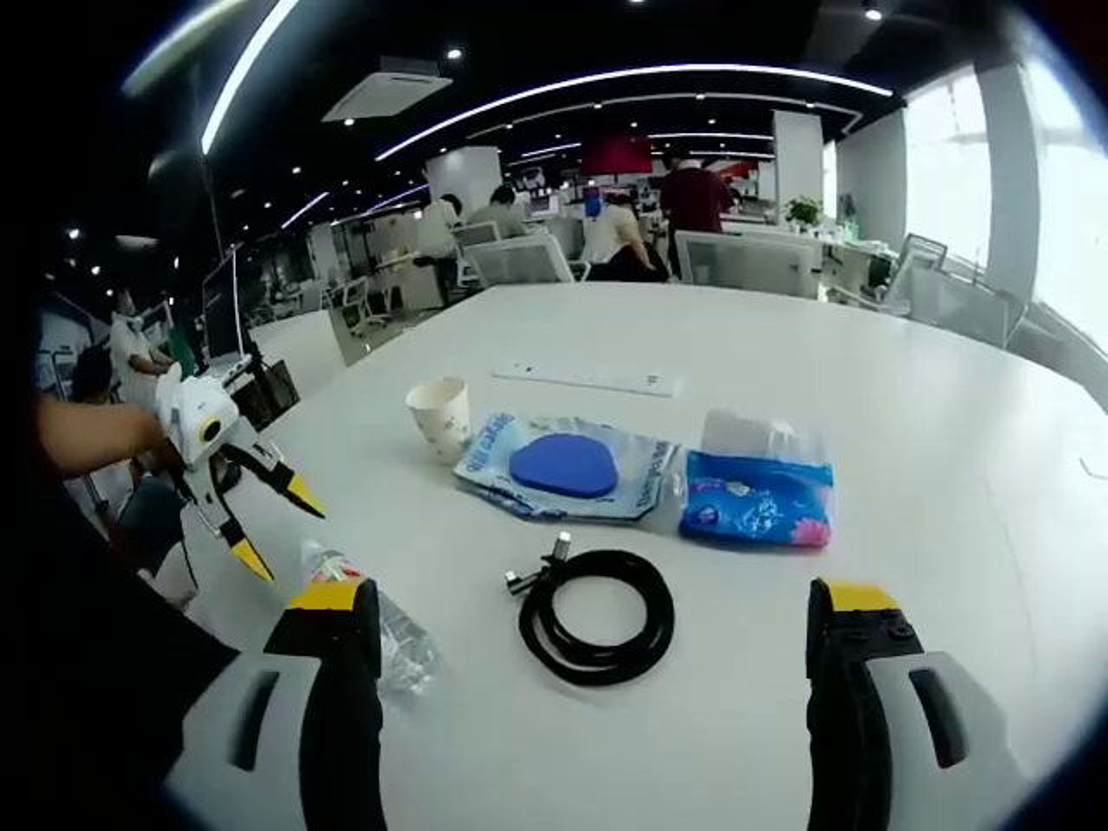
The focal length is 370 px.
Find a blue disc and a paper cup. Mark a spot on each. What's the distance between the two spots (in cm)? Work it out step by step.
Blue disc: at (560, 463), depth ≈ 37.5 cm
Paper cup: at (440, 411), depth ≈ 36.8 cm
Gap in the image plane ≈ 13.9 cm
Depth gap = 37.5 - 36.8 = 0.7 cm
Straight-line distance = √(gap in the image plane² + depth gap²) = √(13.9² + 0.7²) = 13.9 cm
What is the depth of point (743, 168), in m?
4.07
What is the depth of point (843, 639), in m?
0.06
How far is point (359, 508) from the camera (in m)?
0.36
